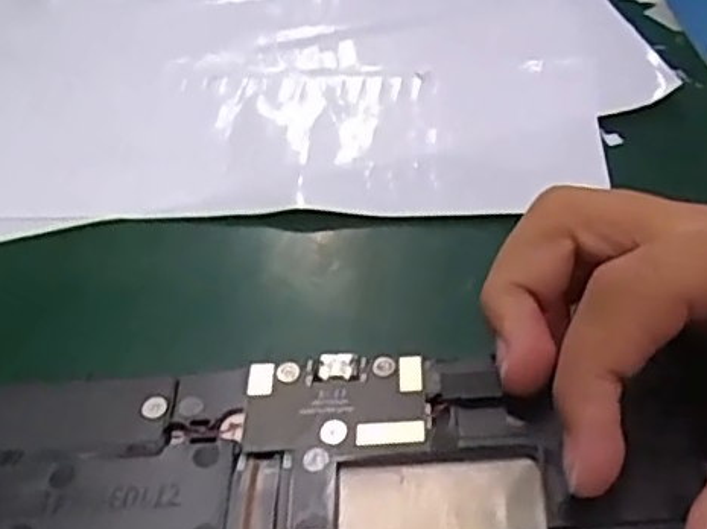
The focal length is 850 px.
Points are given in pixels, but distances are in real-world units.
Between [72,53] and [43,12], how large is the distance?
26 mm

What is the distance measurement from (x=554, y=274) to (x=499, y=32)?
146 mm

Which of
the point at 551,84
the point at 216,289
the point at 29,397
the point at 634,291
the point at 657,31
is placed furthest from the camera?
the point at 657,31

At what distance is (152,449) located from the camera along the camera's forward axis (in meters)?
0.17

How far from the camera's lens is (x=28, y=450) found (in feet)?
0.58

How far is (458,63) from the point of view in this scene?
29.1 centimetres

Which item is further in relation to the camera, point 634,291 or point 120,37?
point 120,37

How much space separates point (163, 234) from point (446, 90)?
0.10m

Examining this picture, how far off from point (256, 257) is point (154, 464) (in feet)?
0.29

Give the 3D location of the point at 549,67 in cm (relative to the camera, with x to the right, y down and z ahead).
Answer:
(6.8, -6.8, 28.6)

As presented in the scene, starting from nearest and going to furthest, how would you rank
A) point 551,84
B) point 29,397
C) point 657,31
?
1. point 29,397
2. point 551,84
3. point 657,31

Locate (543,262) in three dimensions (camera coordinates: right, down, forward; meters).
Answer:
(0.040, 0.000, 0.176)

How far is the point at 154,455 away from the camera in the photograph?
0.17 m

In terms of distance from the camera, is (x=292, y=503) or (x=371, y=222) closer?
(x=292, y=503)

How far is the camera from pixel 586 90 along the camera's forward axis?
0.908ft

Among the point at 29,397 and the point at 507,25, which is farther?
the point at 507,25

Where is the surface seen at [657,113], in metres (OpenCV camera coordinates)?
(0.101, -0.050, 0.271)

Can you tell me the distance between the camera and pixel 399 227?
24.9 cm

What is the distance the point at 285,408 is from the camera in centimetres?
17.8

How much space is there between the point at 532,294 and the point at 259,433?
0.06 m

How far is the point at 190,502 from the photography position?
6.50 inches

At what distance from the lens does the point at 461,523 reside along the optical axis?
0.529ft

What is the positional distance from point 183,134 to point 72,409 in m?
0.12
